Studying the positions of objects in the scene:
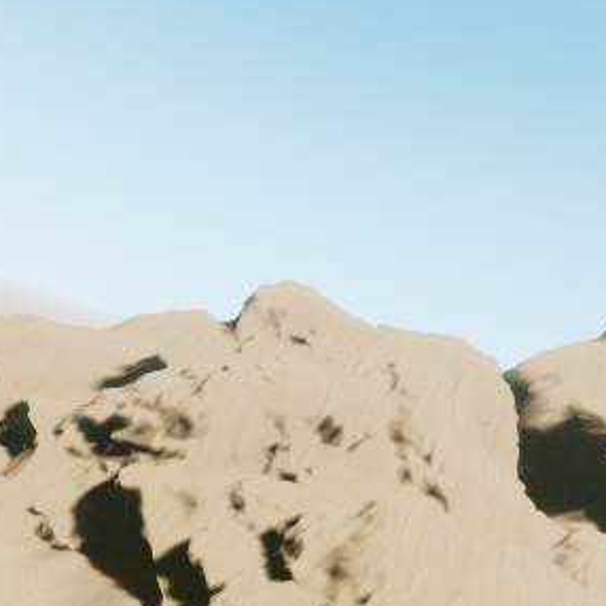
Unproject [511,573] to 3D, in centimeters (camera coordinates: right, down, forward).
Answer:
(1233, 1654, 4179)

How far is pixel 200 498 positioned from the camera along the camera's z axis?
143 ft

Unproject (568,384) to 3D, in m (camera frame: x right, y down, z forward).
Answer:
(26.26, 8.93, 73.60)

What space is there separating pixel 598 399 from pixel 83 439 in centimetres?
5008

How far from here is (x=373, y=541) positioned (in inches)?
1418

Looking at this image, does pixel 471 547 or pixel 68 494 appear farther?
pixel 68 494

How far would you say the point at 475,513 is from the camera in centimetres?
5266

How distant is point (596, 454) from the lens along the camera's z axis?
70.8 m

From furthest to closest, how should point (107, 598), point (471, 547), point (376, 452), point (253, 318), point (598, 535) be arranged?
point (253, 318), point (598, 535), point (376, 452), point (471, 547), point (107, 598)

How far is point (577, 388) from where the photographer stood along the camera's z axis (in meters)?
73.0

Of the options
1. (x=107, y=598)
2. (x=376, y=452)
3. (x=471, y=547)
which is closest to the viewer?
(x=107, y=598)

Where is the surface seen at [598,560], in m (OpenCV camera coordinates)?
(22.85, 20.71, 55.92)

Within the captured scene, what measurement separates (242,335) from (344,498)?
26036 millimetres

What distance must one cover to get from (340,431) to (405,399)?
6626 millimetres

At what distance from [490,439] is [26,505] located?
1739 inches

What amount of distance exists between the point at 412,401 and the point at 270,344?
15.1 m

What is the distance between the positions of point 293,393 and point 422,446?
38.4 feet

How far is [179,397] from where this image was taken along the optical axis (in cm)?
5378

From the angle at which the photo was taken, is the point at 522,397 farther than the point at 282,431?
Yes

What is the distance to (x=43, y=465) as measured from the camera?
52976mm

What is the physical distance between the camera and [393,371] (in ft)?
202

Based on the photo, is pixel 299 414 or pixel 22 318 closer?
pixel 299 414

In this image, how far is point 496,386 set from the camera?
7320 centimetres
